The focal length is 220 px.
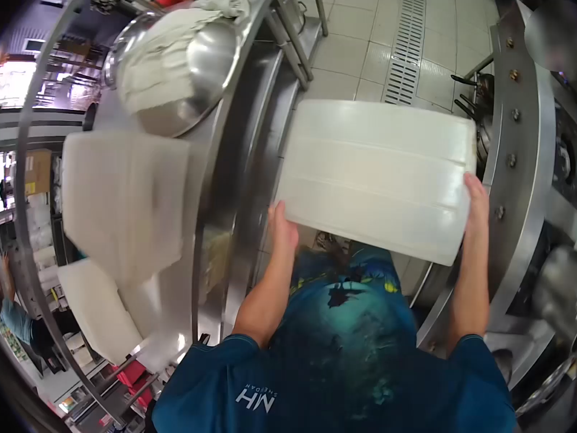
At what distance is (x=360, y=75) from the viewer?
1.080 m

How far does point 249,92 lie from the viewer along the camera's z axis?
72.1cm

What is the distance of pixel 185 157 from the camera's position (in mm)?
479

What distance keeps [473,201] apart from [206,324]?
1175 millimetres

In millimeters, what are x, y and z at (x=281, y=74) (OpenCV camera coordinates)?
(-44, -715, 960)

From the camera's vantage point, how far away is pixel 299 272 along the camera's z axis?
2.226 ft

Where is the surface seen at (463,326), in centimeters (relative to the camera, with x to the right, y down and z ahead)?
(32.1, 21.0, 27.9)

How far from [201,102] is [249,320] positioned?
494 mm

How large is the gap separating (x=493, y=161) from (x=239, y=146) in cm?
94.2

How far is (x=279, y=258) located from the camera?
1.594ft

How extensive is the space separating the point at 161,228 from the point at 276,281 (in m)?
0.284

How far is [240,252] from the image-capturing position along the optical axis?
1.143m

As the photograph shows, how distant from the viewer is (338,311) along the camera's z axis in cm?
35.2

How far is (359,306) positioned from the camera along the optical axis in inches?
13.92

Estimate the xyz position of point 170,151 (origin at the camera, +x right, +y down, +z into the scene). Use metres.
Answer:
(-0.251, -0.135, 0.411)

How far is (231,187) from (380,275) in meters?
0.588

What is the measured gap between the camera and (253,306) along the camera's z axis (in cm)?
41.7
